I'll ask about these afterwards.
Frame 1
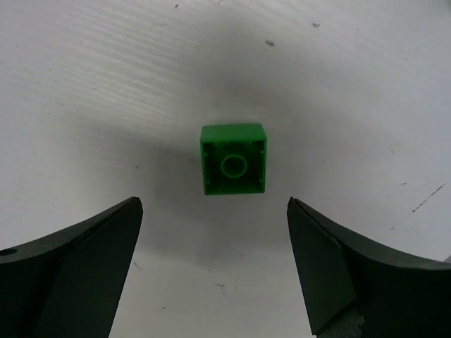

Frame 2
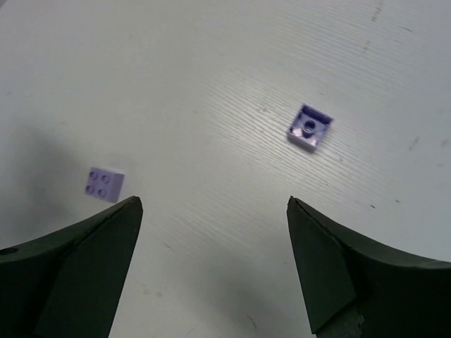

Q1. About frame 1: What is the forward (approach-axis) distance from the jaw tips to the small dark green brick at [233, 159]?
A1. 0.5 in

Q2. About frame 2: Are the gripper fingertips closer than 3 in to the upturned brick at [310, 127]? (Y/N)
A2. N

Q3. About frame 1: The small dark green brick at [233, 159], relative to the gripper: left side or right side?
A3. right

